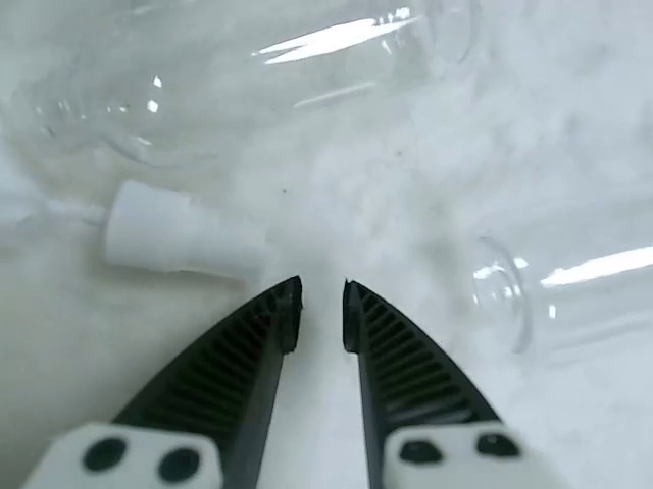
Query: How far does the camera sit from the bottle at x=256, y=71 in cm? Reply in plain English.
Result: 16.0 cm.
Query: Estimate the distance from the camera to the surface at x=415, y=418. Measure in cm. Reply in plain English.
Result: 8.5 cm or so.
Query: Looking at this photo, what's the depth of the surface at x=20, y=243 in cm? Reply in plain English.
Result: That's 15.0 cm.
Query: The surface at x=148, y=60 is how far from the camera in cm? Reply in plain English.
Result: Depth: 15.9 cm.
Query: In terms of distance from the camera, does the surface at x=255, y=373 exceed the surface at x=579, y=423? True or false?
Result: false
